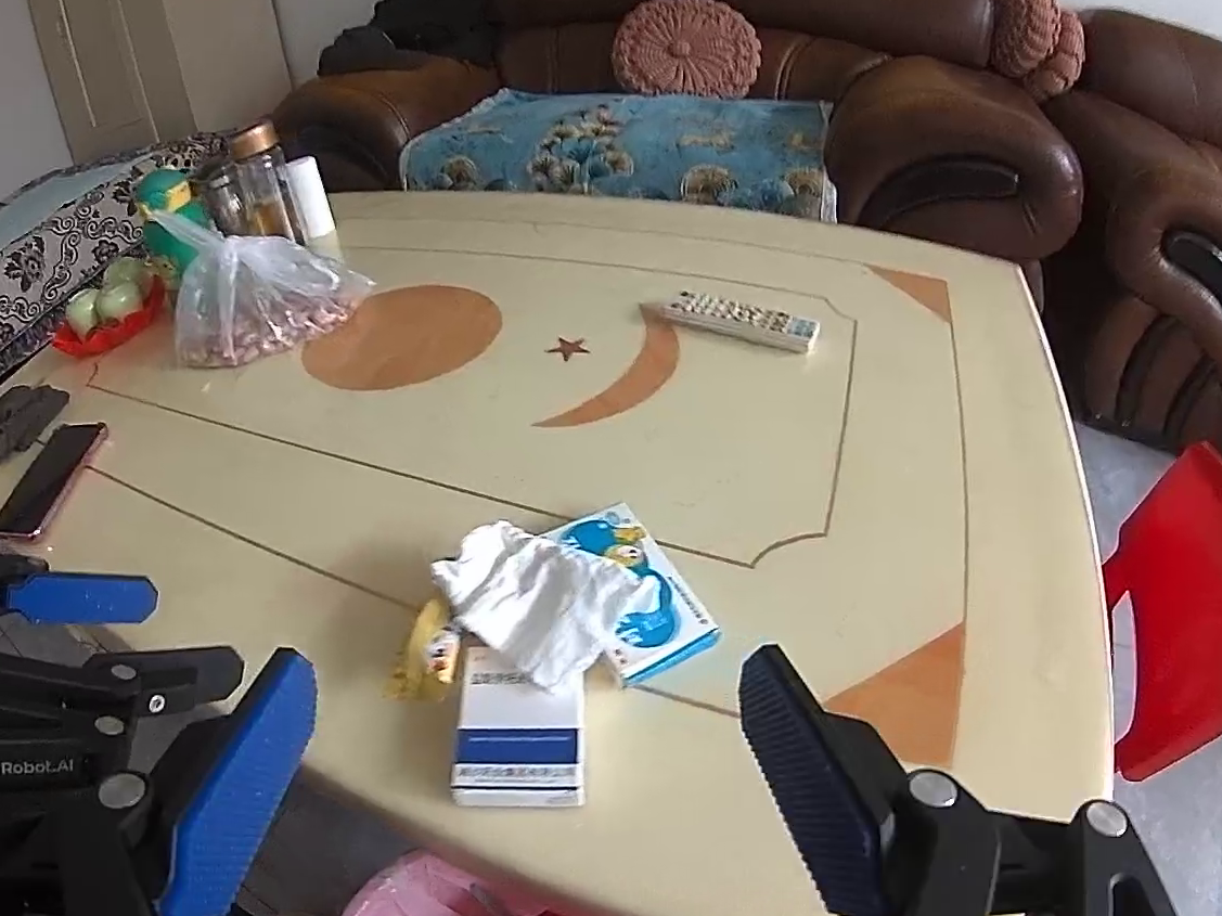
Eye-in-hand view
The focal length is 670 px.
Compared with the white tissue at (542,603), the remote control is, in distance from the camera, farther.
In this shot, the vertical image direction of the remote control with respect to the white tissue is up.
